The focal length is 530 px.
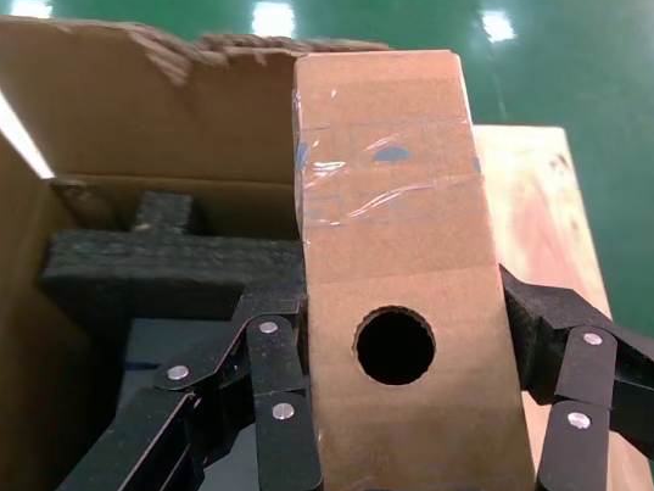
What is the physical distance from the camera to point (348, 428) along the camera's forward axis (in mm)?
119

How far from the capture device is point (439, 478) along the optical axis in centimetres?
11.6

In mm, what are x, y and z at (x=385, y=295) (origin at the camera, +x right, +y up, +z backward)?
(15, -12, -129)

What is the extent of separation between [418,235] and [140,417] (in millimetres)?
76

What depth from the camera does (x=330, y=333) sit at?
12.6 cm

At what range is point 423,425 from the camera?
0.12 m

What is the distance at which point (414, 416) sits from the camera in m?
0.12

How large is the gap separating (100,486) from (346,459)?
2.16 inches

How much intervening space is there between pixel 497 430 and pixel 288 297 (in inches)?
2.28

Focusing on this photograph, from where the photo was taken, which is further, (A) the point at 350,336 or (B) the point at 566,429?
(A) the point at 350,336

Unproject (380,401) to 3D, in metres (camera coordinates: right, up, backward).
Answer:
(0.013, -0.036, -0.121)

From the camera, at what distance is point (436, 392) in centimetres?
12.2

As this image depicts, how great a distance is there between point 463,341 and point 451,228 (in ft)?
0.10

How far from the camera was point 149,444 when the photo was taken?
0.09m

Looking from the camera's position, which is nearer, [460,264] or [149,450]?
[149,450]

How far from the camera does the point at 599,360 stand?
0.10 m

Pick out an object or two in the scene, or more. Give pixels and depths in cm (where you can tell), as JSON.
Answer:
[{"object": "black foam", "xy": [147, 262]}, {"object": "small brown box", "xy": [391, 218], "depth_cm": 13.6}]
